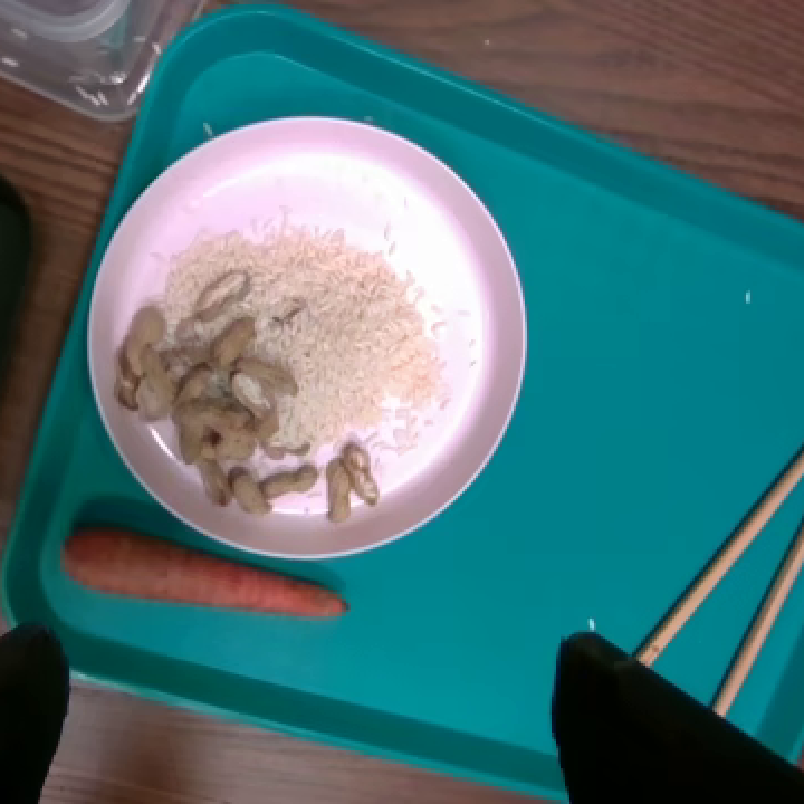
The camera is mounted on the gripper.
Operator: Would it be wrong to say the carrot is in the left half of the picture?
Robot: no
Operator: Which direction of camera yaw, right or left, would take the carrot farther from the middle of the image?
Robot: right
